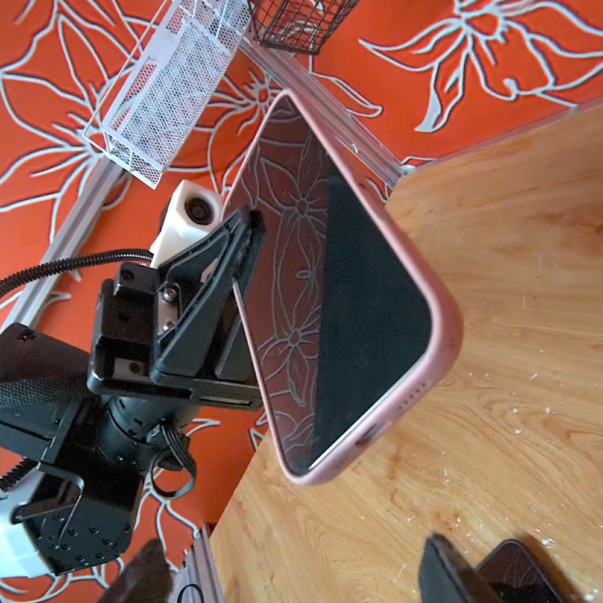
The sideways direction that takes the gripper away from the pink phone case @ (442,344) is left.
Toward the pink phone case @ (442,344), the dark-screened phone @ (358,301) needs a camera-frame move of 0.015 m right, 0.010 m down and 0.024 m back.
